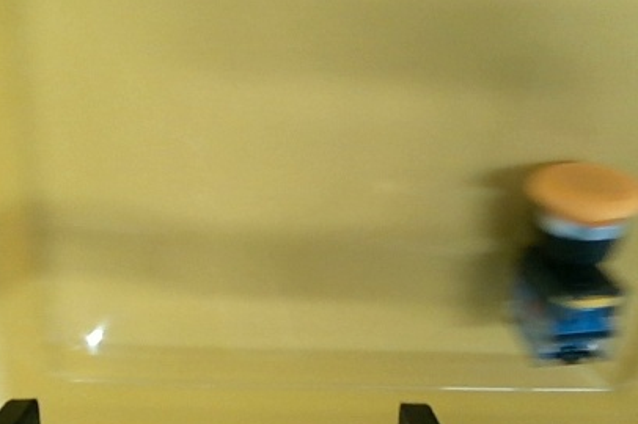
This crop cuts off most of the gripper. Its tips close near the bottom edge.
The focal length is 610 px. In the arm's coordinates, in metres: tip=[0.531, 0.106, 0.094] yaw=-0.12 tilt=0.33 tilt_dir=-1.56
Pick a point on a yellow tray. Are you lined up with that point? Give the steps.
Yellow tray: pixel (231, 132)
Spot straight below the gripper: (227, 241)
Error right in the picture ≈ 0.003 m
Error up in the picture ≈ 0.047 m
Picture right, in the arm's axes = (cos(yaw), sin(yaw)) = (cos(-0.12), sin(-0.12)) = (0.993, -0.120)
Picture up, in the arm's axes = (-sin(yaw), cos(yaw)) = (0.120, 0.993)
Move = error right * picture right + error up * picture up = 0.003 * (0.993, -0.120) + 0.047 * (0.120, 0.993) = (0.009, 0.046) m
Goal = tip + move = (0.531, 0.106) + (0.009, 0.046) = (0.540, 0.152) m
Distance to move = sqrt(0.009^2 + 0.046^2) = 0.047 m
Lined up (within 0.02 m)? 0.047 >= 0.02, so no
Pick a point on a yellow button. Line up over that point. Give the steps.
Yellow button: pixel (580, 259)
Spot straight below the gripper: (227, 241)
Error right in the picture ≈ 0.132 m
Error up in the picture ≈ 0.005 m, ignoring height (the point only appears below the landing spot because of the viewpoint)
Picture right, in the arm's axes = (cos(yaw), sin(yaw)) = (cos(-0.12), sin(-0.12)) = (0.993, -0.120)
Picture up, in the arm's axes = (-sin(yaw), cos(yaw)) = (0.120, 0.993)
Move = error right * picture right + error up * picture up = 0.132 * (0.993, -0.120) + 0.005 * (0.120, 0.993) = (0.132, -0.011) m
Goal = tip + move = (0.531, 0.106) + (0.132, -0.011) = (0.663, 0.095) m
Distance to move = sqrt(0.132^2 + (-0.011)^2) = 0.132 m
Lined up before the move (within 0.02 m)? 0.132 >= 0.02, so no
